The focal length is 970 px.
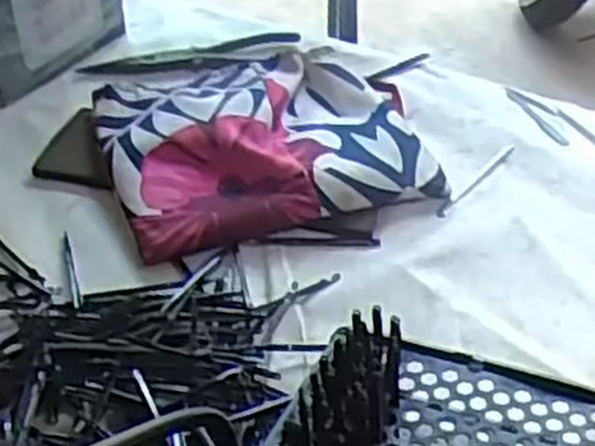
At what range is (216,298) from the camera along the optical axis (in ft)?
1.987

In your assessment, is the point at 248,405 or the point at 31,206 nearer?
the point at 248,405

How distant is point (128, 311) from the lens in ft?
1.966

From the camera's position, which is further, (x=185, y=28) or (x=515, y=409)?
(x=185, y=28)

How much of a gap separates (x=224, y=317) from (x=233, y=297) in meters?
0.017

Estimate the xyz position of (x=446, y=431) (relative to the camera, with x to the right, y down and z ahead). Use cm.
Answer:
(6.7, 9.4, 42.9)

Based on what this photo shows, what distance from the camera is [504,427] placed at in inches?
16.88

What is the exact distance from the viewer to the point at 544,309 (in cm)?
61.2

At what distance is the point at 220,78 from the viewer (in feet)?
2.605

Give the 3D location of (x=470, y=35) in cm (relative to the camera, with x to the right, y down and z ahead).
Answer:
(41.5, -45.0, 232.2)

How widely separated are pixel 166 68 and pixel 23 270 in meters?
0.273

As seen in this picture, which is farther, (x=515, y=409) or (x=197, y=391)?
(x=197, y=391)

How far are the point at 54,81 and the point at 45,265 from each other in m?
0.267

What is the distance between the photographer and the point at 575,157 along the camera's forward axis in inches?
29.72

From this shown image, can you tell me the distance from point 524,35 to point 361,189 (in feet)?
5.786

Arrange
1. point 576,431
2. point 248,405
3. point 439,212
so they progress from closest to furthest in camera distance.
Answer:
1. point 576,431
2. point 248,405
3. point 439,212

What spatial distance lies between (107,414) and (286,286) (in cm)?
15.3

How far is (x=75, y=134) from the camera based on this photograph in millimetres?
755

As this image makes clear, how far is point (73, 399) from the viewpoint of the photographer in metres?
0.540

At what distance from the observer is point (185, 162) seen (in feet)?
2.290

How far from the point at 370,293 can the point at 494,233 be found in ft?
0.370

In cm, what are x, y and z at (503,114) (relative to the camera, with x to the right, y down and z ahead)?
(17.4, -9.2, 81.2)

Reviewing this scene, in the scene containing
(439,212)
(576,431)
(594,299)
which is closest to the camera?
(576,431)
